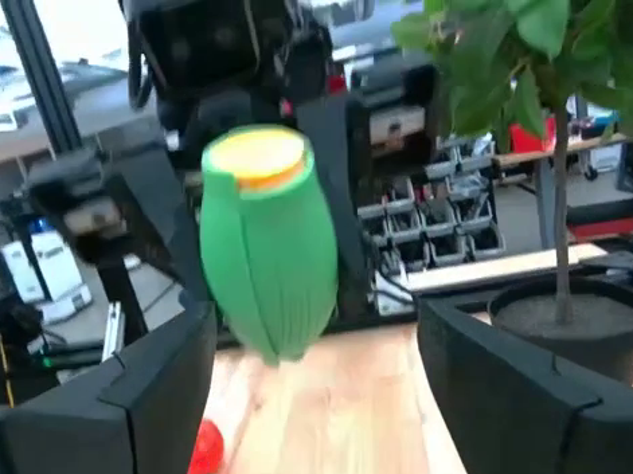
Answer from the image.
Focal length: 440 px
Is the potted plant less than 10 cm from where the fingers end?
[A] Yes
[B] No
B
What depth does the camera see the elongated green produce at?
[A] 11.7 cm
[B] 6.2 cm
A
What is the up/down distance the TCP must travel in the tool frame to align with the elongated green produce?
1.8 cm up.
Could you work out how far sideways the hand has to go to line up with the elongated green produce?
1.2 cm left.
